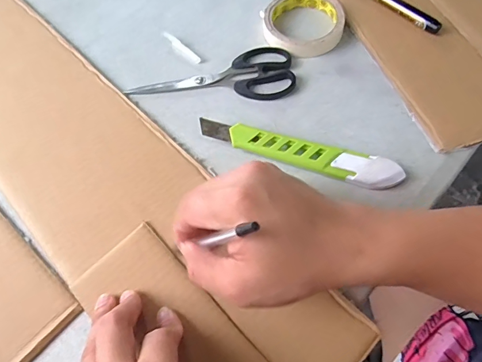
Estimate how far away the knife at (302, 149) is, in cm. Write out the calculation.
Opposite edges: (201, 131), (405, 179)
Physical span across the view ≈ 19.3 cm
Span in the image = sqrt((405 - 201)^2 + (179 - 131)^2) = 210 px
Focal length ≈ 400 px
Distance = focal length * physical span / span in the image = 400 * 19.3 / 210 = 36.8 cm
